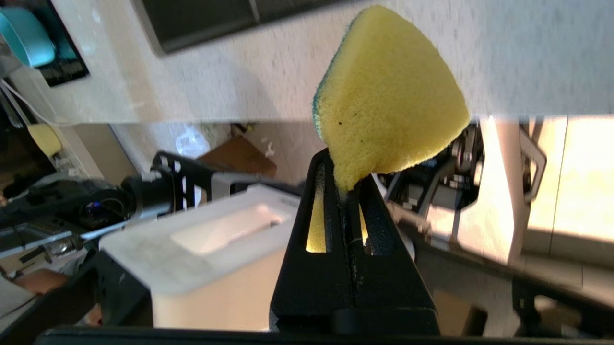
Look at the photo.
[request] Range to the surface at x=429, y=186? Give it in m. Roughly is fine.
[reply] 0.90 m
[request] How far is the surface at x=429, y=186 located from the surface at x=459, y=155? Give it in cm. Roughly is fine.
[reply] 18 cm
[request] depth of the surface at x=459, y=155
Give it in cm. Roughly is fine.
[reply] 98 cm
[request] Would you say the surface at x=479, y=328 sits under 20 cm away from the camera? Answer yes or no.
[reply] no
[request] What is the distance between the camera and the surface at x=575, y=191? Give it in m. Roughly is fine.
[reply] 0.99 m
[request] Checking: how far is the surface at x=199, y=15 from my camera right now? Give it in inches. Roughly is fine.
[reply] 15 in
